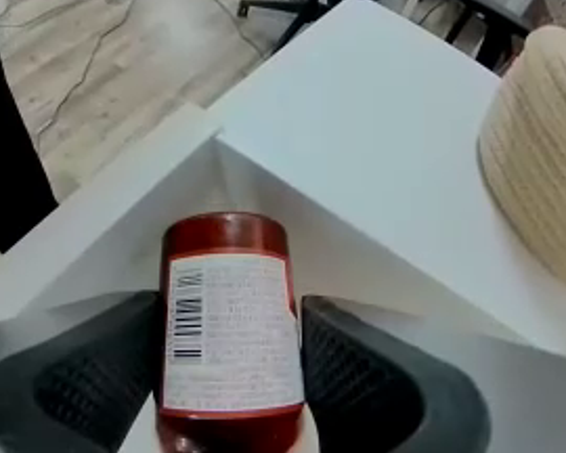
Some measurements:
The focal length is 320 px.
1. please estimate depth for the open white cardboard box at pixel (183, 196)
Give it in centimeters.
12.2
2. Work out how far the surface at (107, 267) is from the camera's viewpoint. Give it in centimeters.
10.5
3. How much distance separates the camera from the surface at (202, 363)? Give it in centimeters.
8.6
